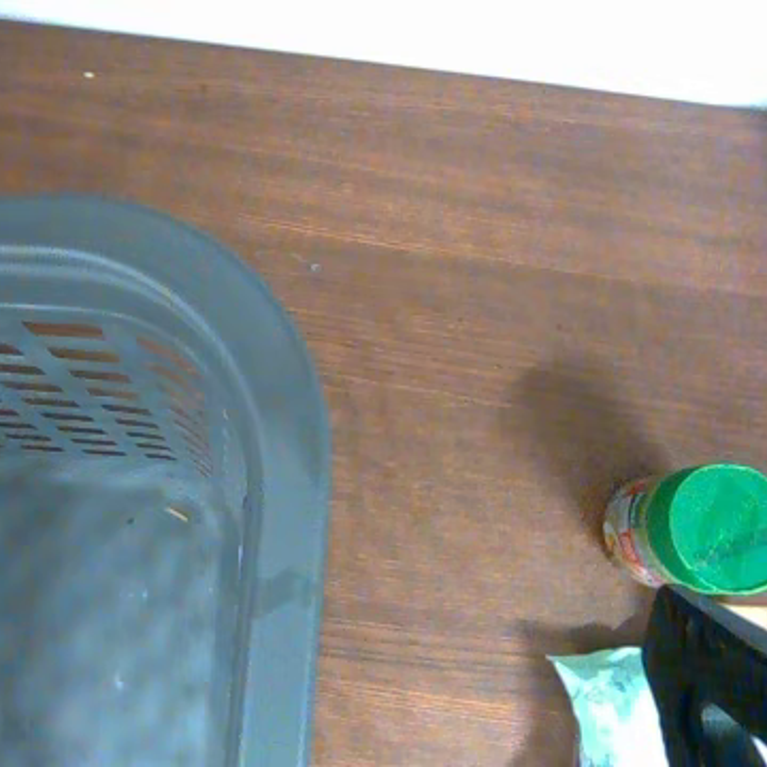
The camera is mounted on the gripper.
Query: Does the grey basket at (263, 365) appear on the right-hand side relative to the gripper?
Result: No
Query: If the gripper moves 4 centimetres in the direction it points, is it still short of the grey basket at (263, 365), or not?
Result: Yes
